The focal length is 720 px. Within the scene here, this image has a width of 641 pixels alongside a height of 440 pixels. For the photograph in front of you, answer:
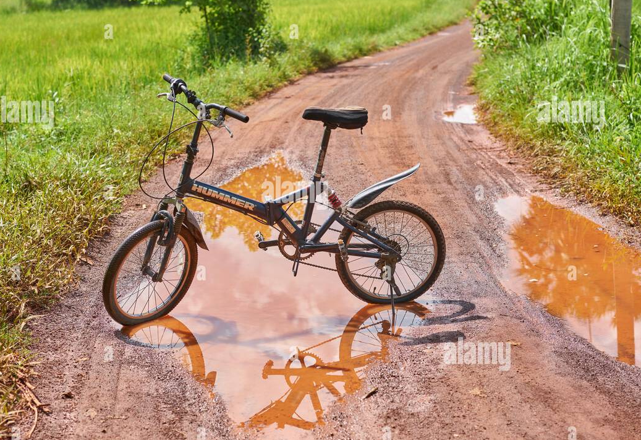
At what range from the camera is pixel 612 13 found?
30.0ft

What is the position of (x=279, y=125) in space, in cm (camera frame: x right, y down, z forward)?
(-58, -131, 1008)

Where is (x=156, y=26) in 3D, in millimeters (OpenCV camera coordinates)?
(-4593, -5387, 20024)

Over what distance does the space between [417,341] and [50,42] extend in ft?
49.4

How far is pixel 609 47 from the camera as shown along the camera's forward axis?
9237 millimetres

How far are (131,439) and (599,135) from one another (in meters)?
6.17

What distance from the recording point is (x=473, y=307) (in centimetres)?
500

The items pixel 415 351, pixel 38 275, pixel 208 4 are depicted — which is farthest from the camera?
pixel 208 4

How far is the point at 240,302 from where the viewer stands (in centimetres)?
509

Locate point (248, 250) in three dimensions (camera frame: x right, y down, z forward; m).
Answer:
(-0.61, 0.26, 6.11)

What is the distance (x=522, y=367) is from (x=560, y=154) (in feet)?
14.6

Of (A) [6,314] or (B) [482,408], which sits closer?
(B) [482,408]

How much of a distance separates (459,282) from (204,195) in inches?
81.3

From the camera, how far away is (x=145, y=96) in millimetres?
10189

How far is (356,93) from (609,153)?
220 inches

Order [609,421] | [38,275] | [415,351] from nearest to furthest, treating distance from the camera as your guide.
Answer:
[609,421]
[415,351]
[38,275]

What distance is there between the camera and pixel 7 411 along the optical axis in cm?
362

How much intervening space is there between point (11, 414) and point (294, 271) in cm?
201

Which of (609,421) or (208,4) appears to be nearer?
(609,421)

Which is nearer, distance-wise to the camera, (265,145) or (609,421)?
(609,421)

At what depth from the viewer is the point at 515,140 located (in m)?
9.03

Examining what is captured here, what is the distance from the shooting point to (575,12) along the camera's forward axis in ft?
34.2

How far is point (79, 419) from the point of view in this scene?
144 inches
